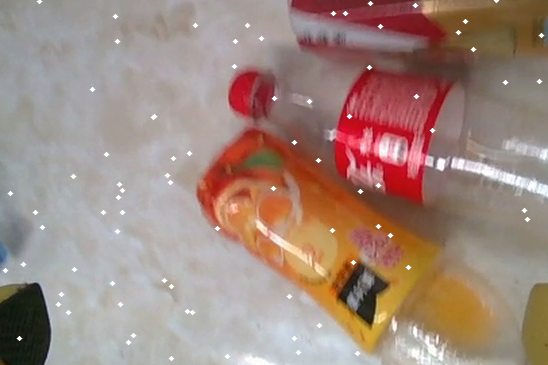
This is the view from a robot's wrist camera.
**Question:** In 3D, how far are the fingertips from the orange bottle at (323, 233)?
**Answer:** Distance is 16.7 cm.

